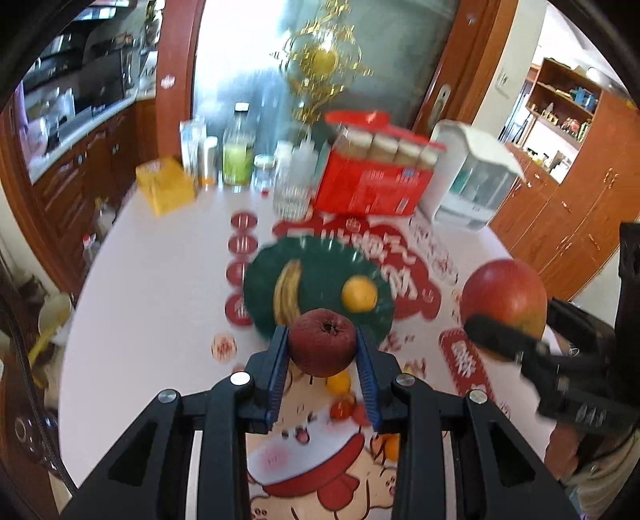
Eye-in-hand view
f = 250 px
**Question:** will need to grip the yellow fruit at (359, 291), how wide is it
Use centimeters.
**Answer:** 5.4 centimeters

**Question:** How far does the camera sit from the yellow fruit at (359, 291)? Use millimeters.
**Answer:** 360 millimeters

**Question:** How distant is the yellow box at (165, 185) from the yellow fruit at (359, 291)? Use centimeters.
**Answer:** 44.6 centimeters

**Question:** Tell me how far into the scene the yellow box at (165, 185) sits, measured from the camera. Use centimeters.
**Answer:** 42.7 centimeters

